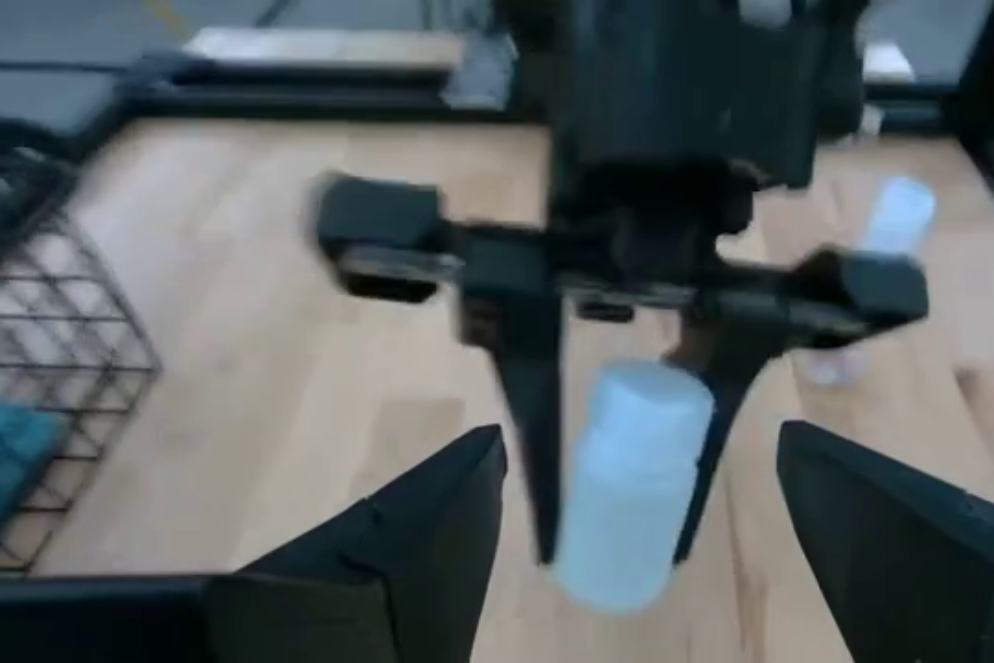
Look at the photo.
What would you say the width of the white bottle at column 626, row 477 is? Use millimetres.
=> Somewhere near 32 mm.
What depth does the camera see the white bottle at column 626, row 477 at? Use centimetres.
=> The camera is 14.5 cm from the white bottle at column 626, row 477.
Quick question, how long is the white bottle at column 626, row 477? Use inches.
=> 2.6 in or so.
